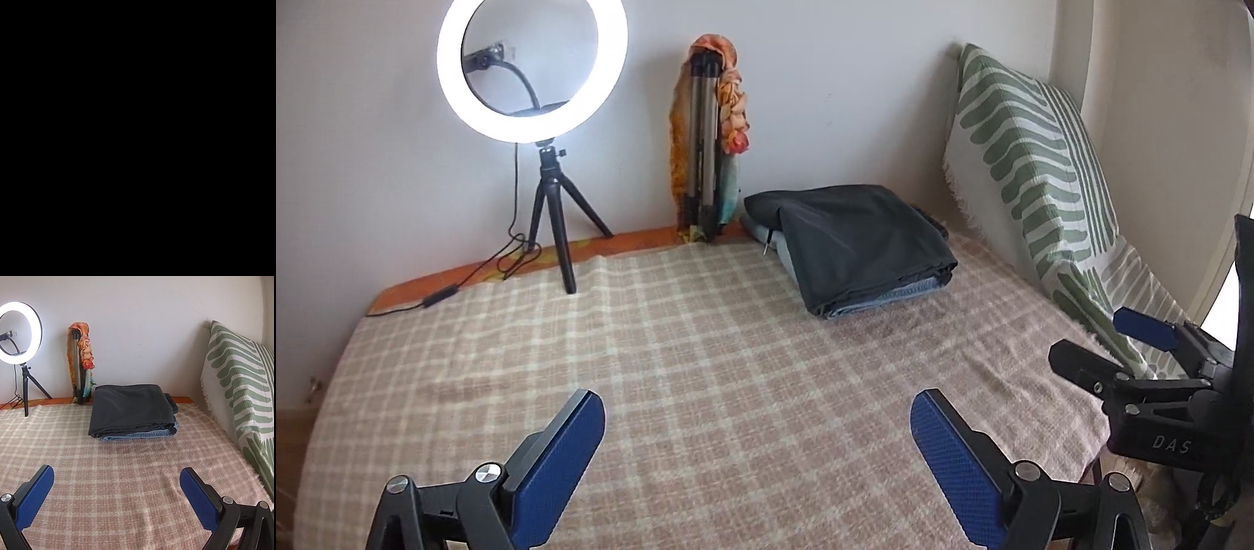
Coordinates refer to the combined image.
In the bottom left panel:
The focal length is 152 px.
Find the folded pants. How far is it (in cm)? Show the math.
Pixel: (130, 408)
Endpoints: (92, 411), (176, 410)
Size in pixels = sqrt((176 - 92)^2 + (411 - 410)^2) = 84 px
Real size ≈ 24.7 cm
Distance = focal length * real size / size in pixels = 152 * 24.7 / 84 = 44.7 cm
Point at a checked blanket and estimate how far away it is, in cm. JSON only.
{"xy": [114, 473], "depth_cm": 33.2}
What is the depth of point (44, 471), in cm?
9.5
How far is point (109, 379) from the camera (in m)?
0.650
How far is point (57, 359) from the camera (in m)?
0.574
